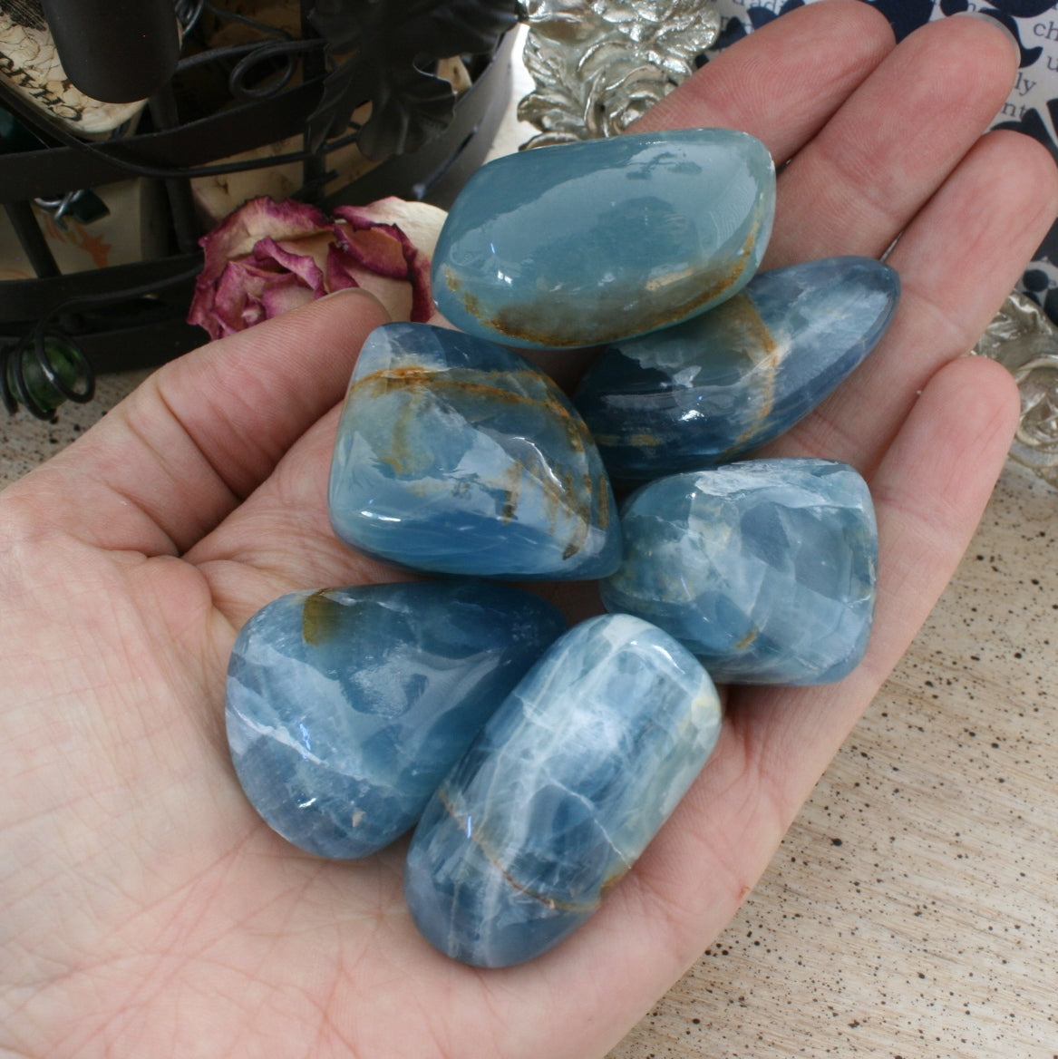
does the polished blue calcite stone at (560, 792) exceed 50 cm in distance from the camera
No.
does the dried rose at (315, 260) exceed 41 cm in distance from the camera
No.
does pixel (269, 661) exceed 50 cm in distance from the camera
No.
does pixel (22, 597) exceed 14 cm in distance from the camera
Yes.
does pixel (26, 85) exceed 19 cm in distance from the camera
Yes.
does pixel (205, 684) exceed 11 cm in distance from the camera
Yes.
